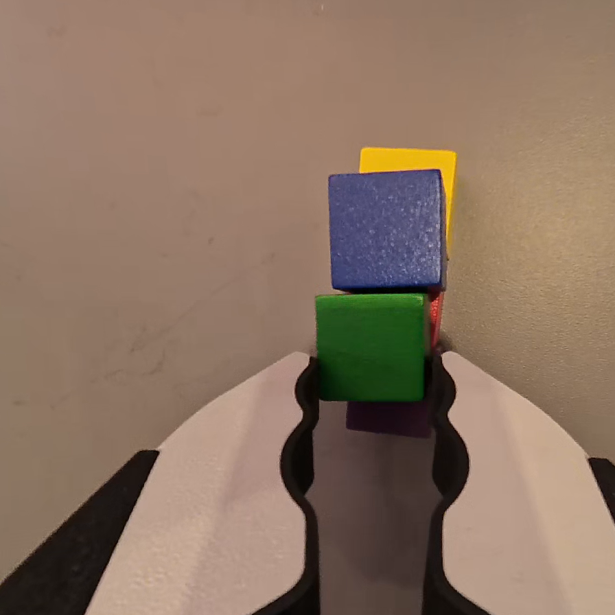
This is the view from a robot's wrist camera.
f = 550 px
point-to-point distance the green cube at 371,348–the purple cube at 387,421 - 3 cm
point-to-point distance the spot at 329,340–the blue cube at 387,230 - 3 cm
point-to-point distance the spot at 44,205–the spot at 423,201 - 14 cm
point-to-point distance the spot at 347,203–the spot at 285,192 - 6 cm
